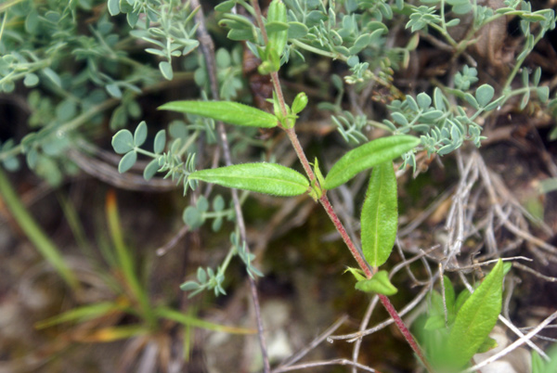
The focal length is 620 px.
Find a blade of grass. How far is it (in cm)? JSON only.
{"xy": [126, 260], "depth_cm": 20.3}
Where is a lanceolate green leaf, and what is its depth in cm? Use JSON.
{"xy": [256, 178], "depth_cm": 11.5}
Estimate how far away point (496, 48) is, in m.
0.144
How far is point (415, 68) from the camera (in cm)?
15.2
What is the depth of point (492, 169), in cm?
15.7
